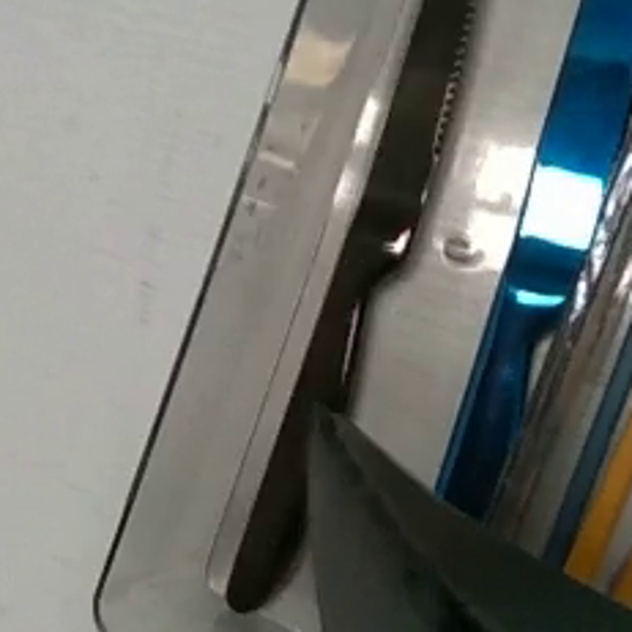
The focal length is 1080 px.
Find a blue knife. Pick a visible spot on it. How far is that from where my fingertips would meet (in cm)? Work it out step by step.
Where the fingertips would meet: pixel (125, 439), depth ≈ 14.9 cm
Blue knife: pixel (603, 56), depth ≈ 26.1 cm
Ahead = object depth − fingertip depth = 26.1 − 14.9 = 11.2 cm
Right of the fingertips ≈ 11.2 cm
Down from the fingertips ≈ -8.1 cm
Straight-line distance = √(ahead² + right² + down²) = √(11.2² + 11.2² + (-8.1)²) = 17.8 cm
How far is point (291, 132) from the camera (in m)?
0.28
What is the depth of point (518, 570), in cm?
9.1
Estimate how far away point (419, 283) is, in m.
0.28
